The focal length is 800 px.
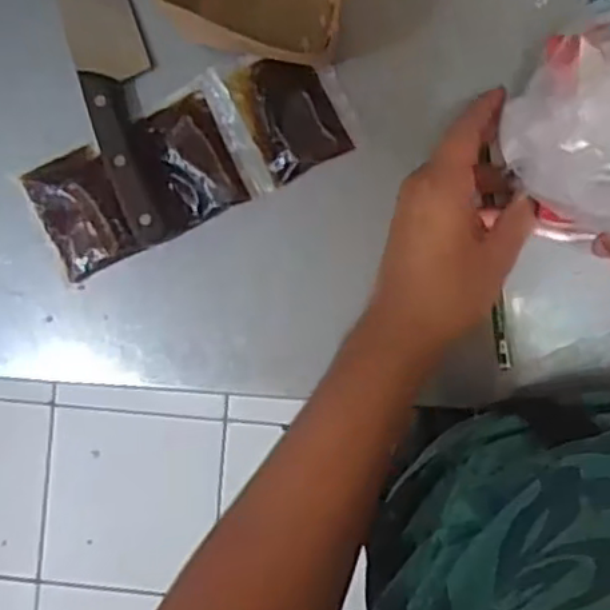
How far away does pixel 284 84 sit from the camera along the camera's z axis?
1.668 ft

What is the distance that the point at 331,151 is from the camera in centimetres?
50.7

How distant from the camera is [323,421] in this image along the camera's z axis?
39.3 centimetres

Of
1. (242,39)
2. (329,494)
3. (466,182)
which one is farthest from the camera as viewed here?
(242,39)

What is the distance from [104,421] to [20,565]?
0.29 meters

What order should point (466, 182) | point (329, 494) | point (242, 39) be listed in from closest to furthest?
point (329, 494) → point (466, 182) → point (242, 39)

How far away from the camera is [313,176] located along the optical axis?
0.52 meters

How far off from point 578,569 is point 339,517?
121 mm

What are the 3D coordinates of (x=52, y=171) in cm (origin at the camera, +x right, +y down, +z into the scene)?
(-16.3, -8.8, 53.3)

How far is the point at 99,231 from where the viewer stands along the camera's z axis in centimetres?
53.2

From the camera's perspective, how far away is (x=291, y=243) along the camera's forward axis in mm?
523

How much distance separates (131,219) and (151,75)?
99 millimetres

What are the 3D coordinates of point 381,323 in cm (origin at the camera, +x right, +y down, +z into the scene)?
(3.9, 0.9, 40.8)

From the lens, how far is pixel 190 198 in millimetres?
524

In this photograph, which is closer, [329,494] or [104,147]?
[329,494]

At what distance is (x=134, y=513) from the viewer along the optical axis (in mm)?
1541

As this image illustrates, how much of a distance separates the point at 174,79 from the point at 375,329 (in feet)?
0.76

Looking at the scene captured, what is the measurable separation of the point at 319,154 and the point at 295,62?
6.2cm

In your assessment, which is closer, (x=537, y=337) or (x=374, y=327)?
(x=374, y=327)

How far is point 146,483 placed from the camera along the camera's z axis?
5.049 feet

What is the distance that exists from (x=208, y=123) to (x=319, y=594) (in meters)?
0.29

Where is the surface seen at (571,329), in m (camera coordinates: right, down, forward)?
(0.170, 0.015, 0.505)

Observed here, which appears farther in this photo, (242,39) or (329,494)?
(242,39)
